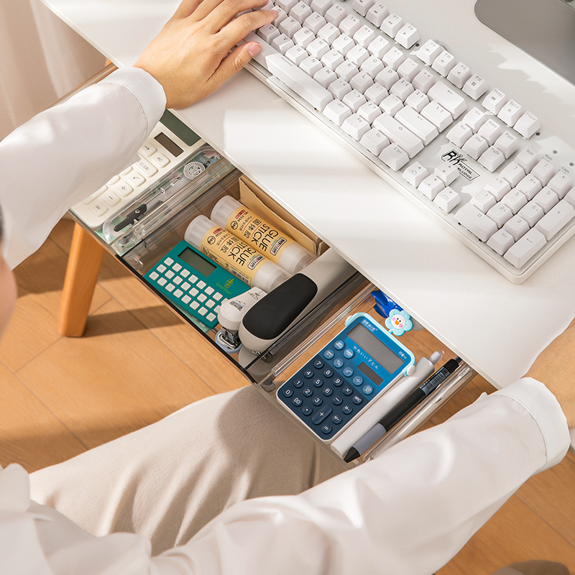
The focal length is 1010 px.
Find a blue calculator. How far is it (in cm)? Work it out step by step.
Location: (346, 376)
Edges: (297, 417), (393, 336)
Apparent span = √((393 − 297)² + (417 − 336)²) = 126 px
Physical span ≈ 11.2 cm
Distance from the camera = focal length × physical span / apparent span = 1010 × 11.2 / 126 = 89.8 cm
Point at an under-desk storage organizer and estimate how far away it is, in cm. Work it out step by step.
Location: (295, 338)
Edges: (159, 214), (430, 415)
Apparent span = √((430 − 159)² + (415 − 214)²) = 337 px
Physical span ≈ 31.1 cm
Distance from the camera = focal length × physical span / apparent span = 1010 × 31.1 / 337 = 93.2 cm
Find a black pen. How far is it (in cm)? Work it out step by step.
Location: (402, 409)
Edges: (345, 461), (460, 359)
Apparent span = √((460 − 345)² + (461 − 359)²) = 154 px
Physical span ≈ 13.4 cm
Distance from the camera = focal length × physical span / apparent span = 1010 × 13.4 / 154 = 87.9 cm
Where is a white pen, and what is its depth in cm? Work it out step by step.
Location: (384, 405)
Edges: (334, 451), (440, 353)
Apparent span = √((440 − 334)² + (451 − 353)²) = 144 px
Physical span ≈ 12.7 cm
Distance from the camera = focal length × physical span / apparent span = 1010 × 12.7 / 144 = 89.1 cm
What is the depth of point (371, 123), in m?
0.84
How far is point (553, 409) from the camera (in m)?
0.75
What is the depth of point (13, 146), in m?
0.82
